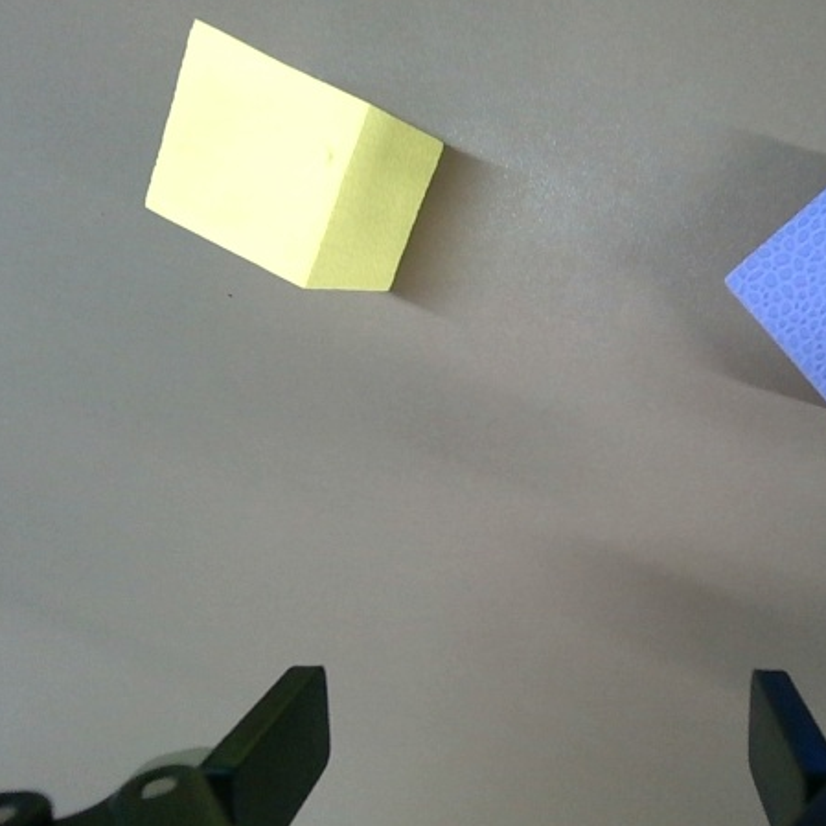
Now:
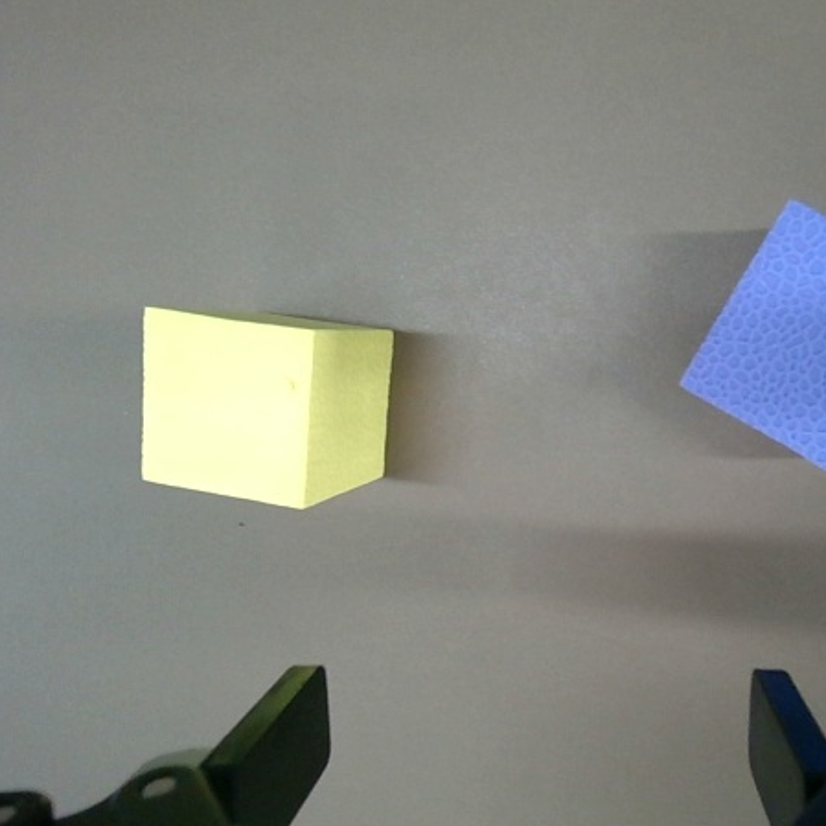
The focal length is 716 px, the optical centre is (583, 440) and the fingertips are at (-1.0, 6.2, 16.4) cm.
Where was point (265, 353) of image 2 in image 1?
[311, 113]
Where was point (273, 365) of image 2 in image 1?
[315, 128]
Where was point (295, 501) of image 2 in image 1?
[297, 277]
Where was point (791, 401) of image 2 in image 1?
out of view
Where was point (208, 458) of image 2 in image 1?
[222, 205]
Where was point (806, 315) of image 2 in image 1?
out of view
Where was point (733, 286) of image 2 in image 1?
[809, 199]
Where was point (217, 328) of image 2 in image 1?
[268, 68]
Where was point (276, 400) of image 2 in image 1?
[309, 166]
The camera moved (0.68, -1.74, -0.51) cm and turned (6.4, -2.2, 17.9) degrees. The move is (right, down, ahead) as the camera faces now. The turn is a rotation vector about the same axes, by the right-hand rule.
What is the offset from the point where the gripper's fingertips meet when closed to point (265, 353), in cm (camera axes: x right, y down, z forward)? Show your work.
Same point in image 1: (311, 113)
Lens distortion: small
With the camera's turn undone = (311, 113) rotated by (-6.4, 2.2, -17.9) degrees = (280, 297)
Shift in y = 297 − 353 = -56 px
Pixels from centre = 297 − 440 = -143 px
Depth = (focal length × move down − pixels from centre × move ahead) ÷ shift = (716 × (-1.74) − (-143) × (-0.51)) ÷ (-56) = (-1245.84 − 72.93) ÷ (-56) = -1318.77 ÷ (-56) = 23.5 cm
Right of the camera = (x − centre x) × depth ÷ focal length = (265 − 583) × 23.5 ÷ 716 = -10.4 cm
Down from the camera = (y − centre y) × depth ÷ focal length = (353 − 440) × 23.5 ÷ 716 = -2.9 cm
From the fingertips = (right, down, depth) − fingertips = (-10.4, -2.9, 23.5) − (-1.0, 6.2, 16.4) = (-9.4, -9.1, 7.1) cm
Between the fingers? no
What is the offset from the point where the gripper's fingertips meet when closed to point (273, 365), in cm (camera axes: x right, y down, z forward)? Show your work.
Same point in image 1: (315, 128)
Lens distortion: small
With the camera's turn undone = (315, 128) rotated by (-6.4, 2.2, -17.9) degrees = (288, 309)
Shift in y = 309 − 365 = -56 px
Pixels from centre = 309 − 440 = -131 px
Depth = (focal length × move down − pixels from centre × move ahead) ÷ shift = (716 × (-1.74) − (-131) × (-0.51)) ÷ (-56) = (-1245.84 − 66.81) ÷ (-56) = -1312.65 ÷ (-56) = 23.4 cm
Right of the camera = (x − centre x) × depth ÷ focal length = (273 − 583) × 23.4 ÷ 716 = -10.1 cm
Down from the camera = (y − centre y) × depth ÷ focal length = (365 − 440) × 23.4 ÷ 716 = -2.5 cm
From the fingertips = (right, down, depth) − fingertips = (-10.1, -2.5, 23.4) − (-1.0, 6.2, 16.4) = (-9.1, -8.7, 7.0) cm
Between the fingers? no
